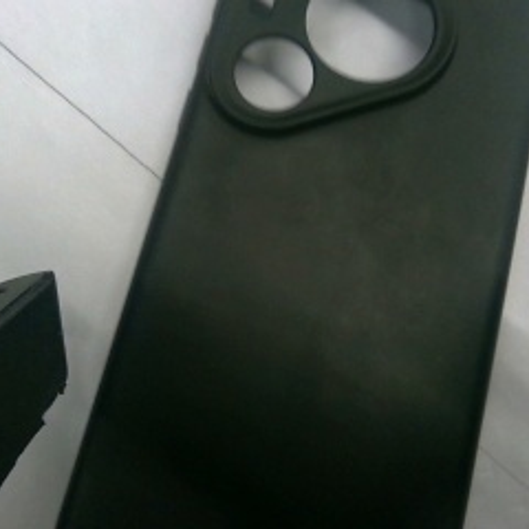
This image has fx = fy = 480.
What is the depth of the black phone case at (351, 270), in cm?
10.5
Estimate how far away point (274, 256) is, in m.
0.104
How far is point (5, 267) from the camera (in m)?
0.111
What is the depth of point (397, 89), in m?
0.107
